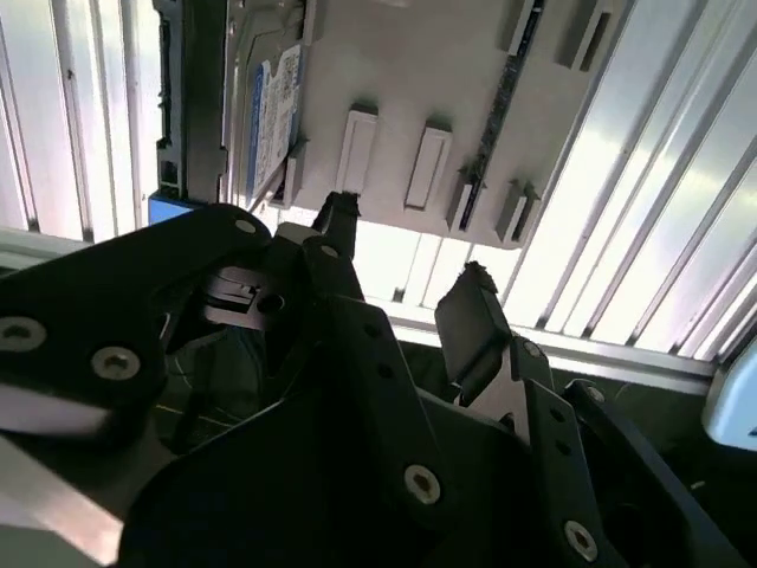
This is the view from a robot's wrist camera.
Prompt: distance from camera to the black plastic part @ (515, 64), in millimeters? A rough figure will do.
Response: 260

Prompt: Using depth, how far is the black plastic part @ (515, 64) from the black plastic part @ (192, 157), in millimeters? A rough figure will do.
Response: 190

